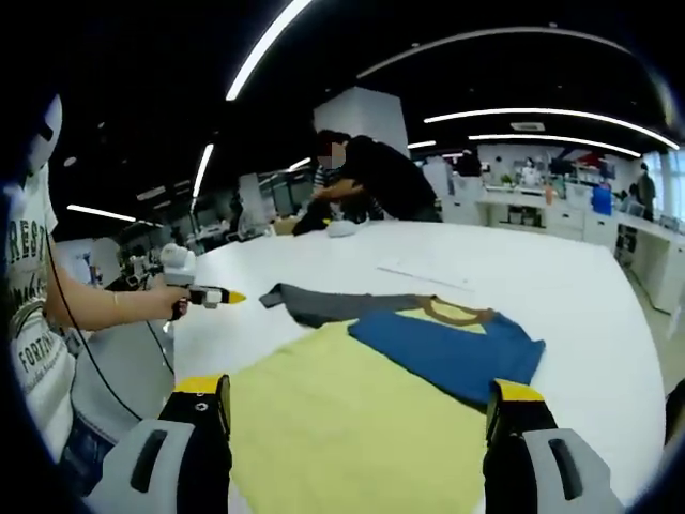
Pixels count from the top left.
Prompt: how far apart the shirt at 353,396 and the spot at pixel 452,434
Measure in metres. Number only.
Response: 0.120

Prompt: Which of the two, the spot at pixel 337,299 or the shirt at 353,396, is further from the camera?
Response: spot at pixel 337,299

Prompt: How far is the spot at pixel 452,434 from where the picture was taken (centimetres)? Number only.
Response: 16.3

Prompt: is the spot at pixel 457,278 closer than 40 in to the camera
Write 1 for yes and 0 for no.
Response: 1

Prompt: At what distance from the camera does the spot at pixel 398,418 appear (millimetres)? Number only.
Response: 198

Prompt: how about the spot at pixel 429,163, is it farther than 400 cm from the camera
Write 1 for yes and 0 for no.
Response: 0

